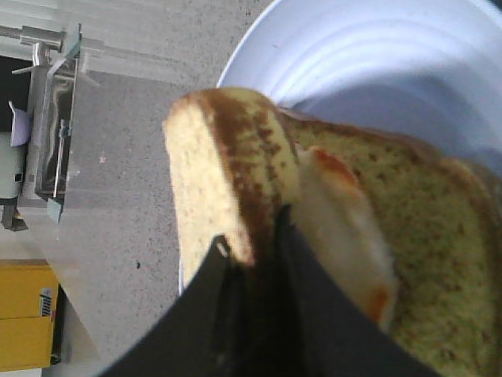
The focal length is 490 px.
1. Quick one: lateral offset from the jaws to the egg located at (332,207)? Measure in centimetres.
2.0 cm right
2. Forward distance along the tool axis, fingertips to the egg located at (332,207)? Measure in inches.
0.8 in
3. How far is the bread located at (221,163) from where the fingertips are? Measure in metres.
0.030 m
